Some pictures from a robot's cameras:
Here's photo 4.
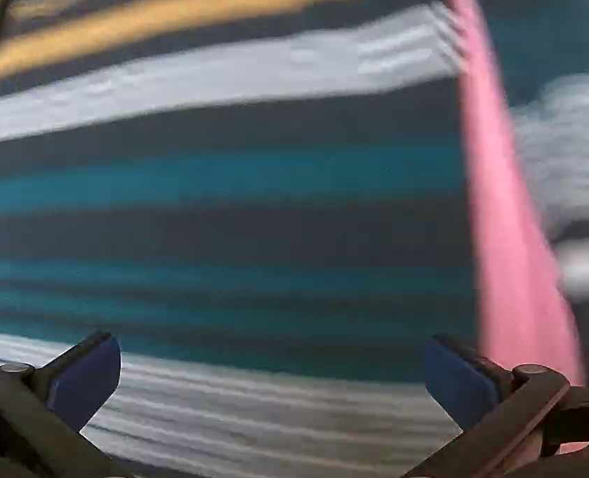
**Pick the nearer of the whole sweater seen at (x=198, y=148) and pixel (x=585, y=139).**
pixel (x=585, y=139)

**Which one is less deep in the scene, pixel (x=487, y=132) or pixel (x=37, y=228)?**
pixel (x=487, y=132)

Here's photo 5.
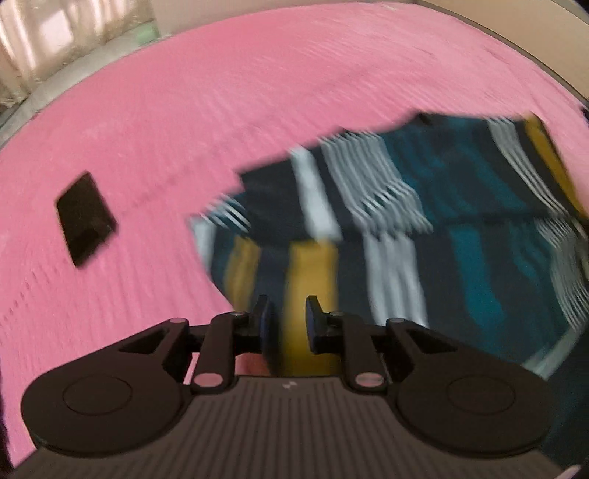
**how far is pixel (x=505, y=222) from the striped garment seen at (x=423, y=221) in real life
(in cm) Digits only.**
8.3

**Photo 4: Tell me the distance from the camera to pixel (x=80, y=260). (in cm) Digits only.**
29.8

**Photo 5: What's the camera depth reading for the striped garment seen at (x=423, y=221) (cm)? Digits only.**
19.6

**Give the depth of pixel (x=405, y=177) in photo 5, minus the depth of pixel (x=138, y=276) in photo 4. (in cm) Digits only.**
-6.1

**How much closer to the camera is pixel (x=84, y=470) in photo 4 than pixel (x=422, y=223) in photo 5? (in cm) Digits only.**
13.4

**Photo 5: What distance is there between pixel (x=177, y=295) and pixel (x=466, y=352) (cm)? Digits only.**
19.7

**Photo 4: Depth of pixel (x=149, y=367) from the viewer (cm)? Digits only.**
26.8

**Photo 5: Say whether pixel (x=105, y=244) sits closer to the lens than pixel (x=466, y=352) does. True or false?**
False

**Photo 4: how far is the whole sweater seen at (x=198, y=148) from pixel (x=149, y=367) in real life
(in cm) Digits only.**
12.2

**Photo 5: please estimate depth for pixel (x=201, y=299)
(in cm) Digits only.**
19.4

